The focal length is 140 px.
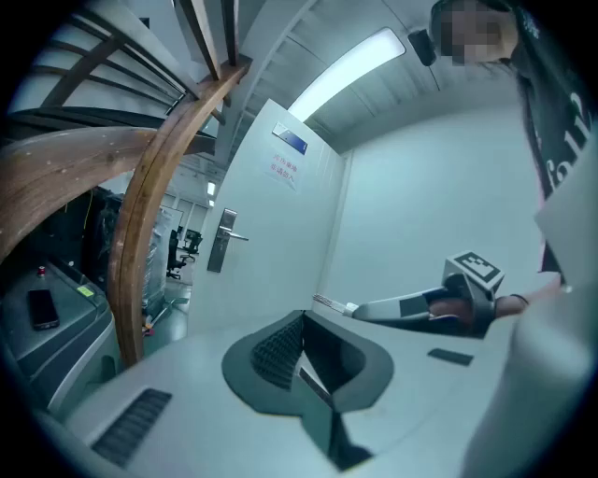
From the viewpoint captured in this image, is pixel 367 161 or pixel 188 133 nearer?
pixel 188 133

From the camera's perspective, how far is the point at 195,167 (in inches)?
110.27

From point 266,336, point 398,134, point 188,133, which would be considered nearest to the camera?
point 266,336

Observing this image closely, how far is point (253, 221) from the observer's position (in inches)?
31.09

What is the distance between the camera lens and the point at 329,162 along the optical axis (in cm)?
112.5

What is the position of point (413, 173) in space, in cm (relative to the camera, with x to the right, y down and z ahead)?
(76.0, -45.1, 74.8)

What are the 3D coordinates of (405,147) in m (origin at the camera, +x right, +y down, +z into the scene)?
(0.792, -0.694, 0.801)

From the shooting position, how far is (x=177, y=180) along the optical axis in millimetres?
3347

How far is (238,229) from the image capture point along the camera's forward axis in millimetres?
741

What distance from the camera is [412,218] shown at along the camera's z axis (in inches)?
28.36

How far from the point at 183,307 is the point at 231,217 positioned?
1726mm

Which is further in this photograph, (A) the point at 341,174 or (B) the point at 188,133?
(A) the point at 341,174

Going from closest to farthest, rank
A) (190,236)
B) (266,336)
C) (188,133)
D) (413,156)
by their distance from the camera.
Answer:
(266,336), (188,133), (413,156), (190,236)

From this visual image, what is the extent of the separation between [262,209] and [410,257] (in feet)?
3.01

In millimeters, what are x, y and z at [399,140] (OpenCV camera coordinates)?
(787, -795, 847)

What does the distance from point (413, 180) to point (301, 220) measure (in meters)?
0.82

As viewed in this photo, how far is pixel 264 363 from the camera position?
0.06 meters

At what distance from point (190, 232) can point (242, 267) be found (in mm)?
5288

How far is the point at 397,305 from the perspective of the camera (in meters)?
0.12

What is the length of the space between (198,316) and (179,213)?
165.85 inches

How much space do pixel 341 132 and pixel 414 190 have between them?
121.3 centimetres

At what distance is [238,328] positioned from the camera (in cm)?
75.3

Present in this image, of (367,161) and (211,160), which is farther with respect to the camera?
(211,160)
